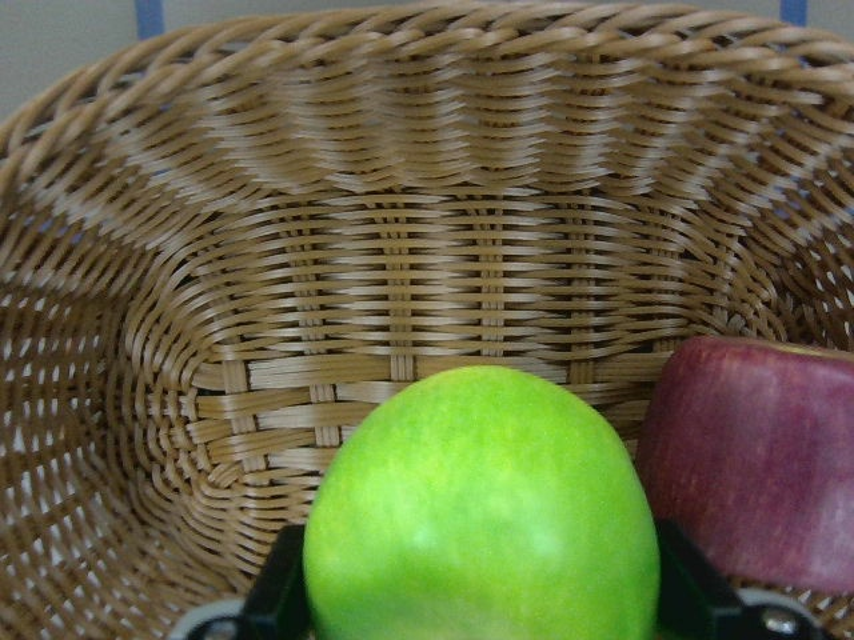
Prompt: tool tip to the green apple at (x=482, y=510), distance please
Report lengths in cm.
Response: 3.3 centimetres

